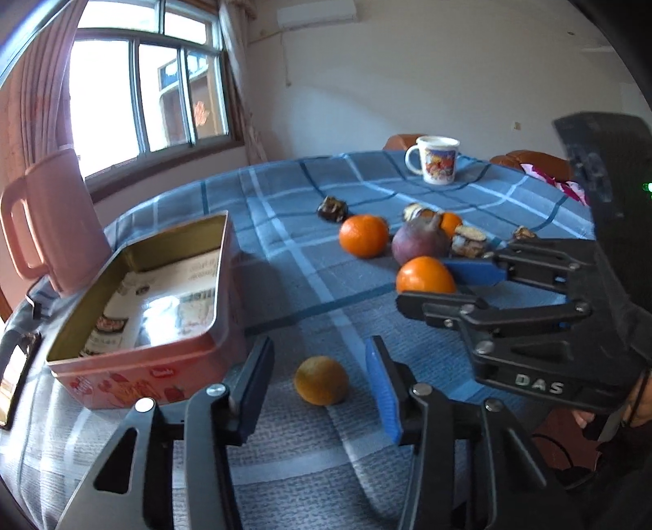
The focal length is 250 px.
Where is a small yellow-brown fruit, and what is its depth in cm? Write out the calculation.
Location: (322, 380)
Endpoints: (293, 380), (349, 380)
Span in pixels = 349 - 293 = 56 px
Real span ~ 2.7 cm
Distance = focal length * real span / span in pixels = 250 * 2.7 / 56 = 12.1 cm
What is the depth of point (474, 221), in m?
0.296
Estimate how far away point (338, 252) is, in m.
0.248
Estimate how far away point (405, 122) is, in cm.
202.6
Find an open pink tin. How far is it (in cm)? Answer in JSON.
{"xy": [139, 302], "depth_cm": 20.8}
